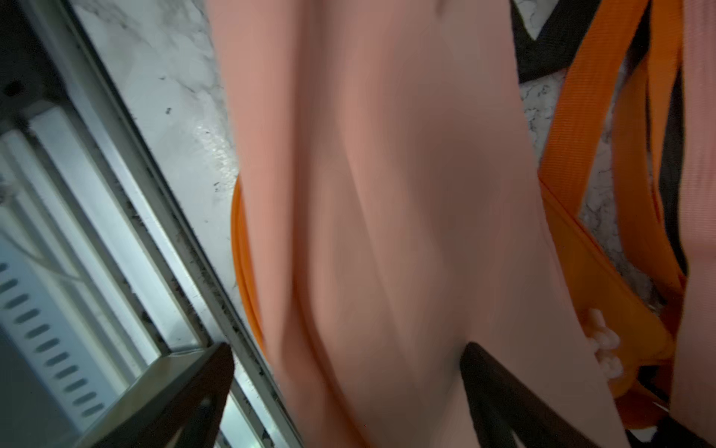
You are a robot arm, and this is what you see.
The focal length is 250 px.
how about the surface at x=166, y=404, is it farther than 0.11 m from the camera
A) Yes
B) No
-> B
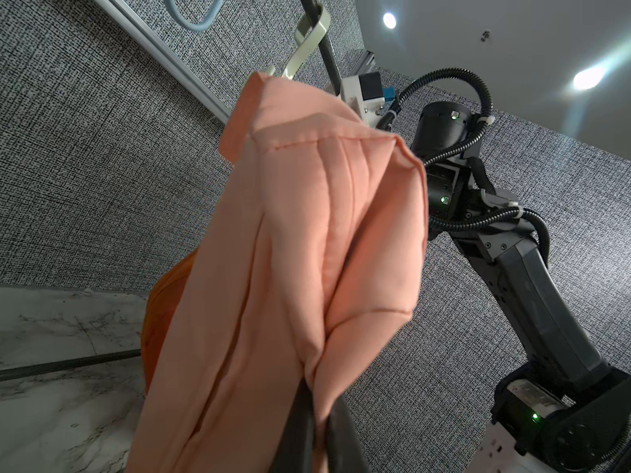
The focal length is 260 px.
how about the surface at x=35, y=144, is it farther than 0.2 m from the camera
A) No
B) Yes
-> B
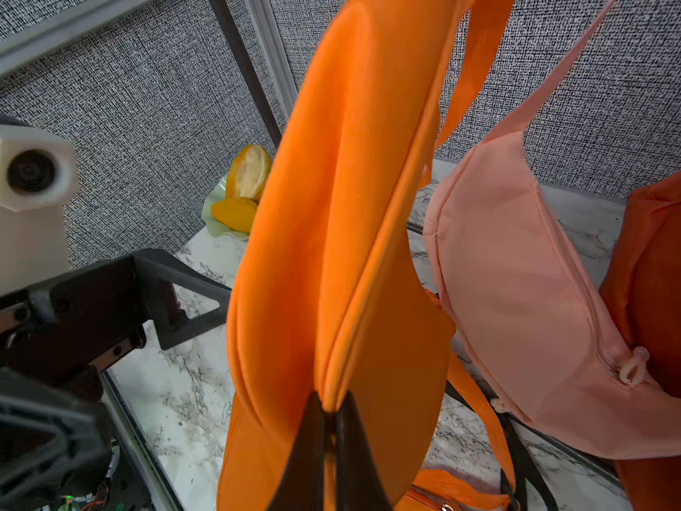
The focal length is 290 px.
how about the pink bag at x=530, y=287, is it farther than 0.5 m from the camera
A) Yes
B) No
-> B
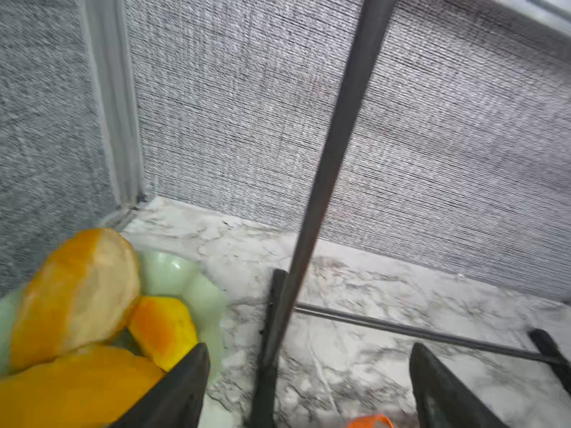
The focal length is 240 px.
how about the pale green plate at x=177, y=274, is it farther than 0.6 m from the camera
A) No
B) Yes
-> A
